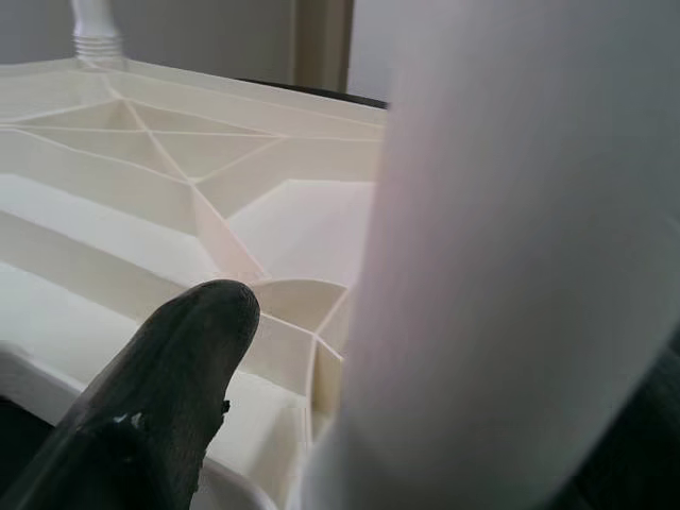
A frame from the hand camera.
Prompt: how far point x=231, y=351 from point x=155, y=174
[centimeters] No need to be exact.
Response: About 19 centimeters.

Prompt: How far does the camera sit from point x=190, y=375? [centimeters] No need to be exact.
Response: 7 centimeters, roughly.

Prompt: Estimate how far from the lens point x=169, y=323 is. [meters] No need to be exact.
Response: Approximately 0.07 meters.

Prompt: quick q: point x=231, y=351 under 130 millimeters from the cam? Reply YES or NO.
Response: YES.

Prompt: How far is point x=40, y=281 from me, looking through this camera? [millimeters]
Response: 180 millimeters or so.

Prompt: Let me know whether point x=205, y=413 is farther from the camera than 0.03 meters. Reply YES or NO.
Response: YES.

